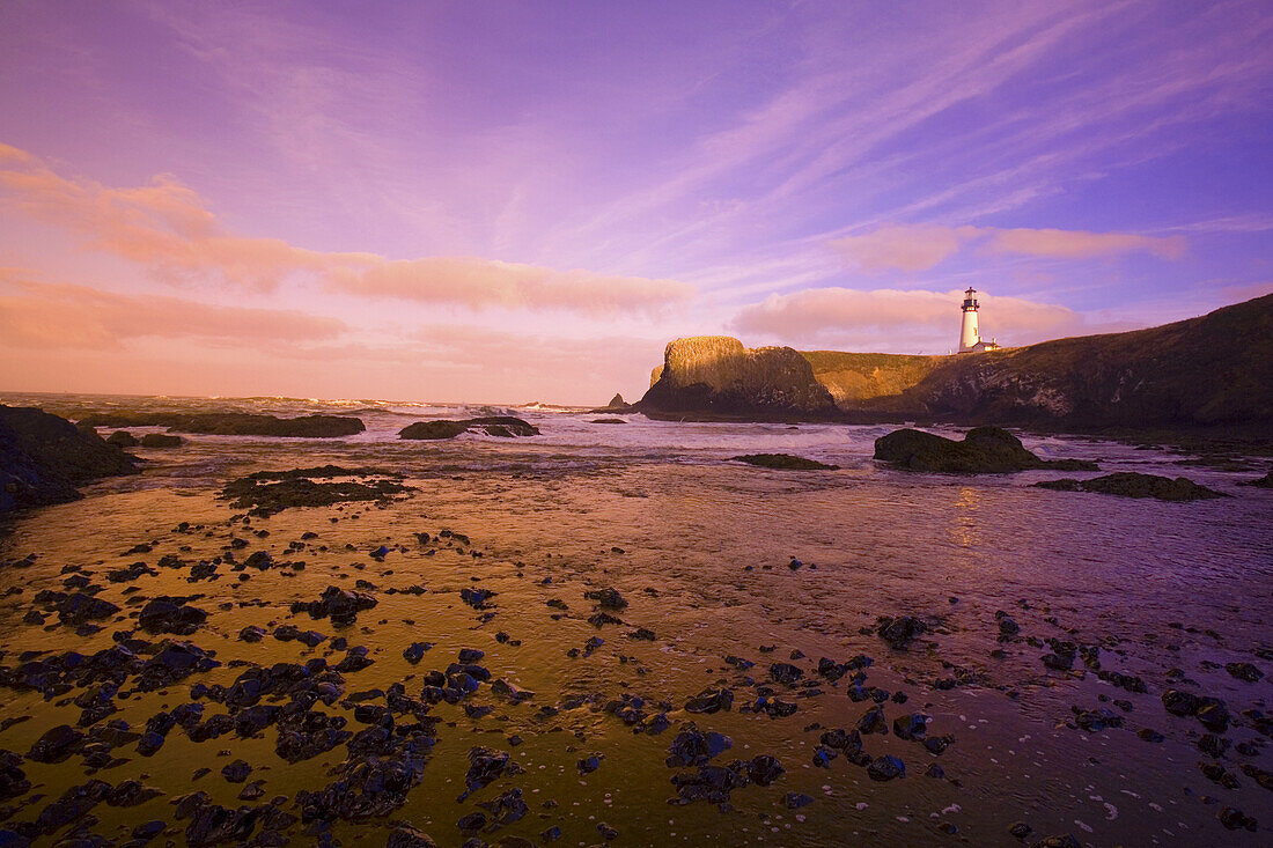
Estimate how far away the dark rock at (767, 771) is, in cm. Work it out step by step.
Edge pixels: (746, 770), (784, 770)
Physical size ≈ 30.2 cm
Size in the image = 784 − 746 = 38 px
Focal length ≈ 540 px
Distance from the camera = focal length × physical size / size in the image = 540 × 30.2 / 38 = 429.2 cm
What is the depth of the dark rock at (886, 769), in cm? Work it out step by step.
Edge pixels: (867, 768), (906, 768)
Physical size ≈ 30.5 cm
Size in the image = 906 − 867 = 39 px
Distance from the camera = focal length × physical size / size in the image = 540 × 30.5 / 39 = 422.3 cm
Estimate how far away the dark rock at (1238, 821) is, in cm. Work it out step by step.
Edge pixels: (1218, 818), (1257, 821)
Physical size ≈ 27.0 cm
Size in the image = √((1257 − 1218)² + (821 − 818)²) = 39 px
Distance from the camera = focal length × physical size / size in the image = 540 × 27.0 / 39 = 373.8 cm
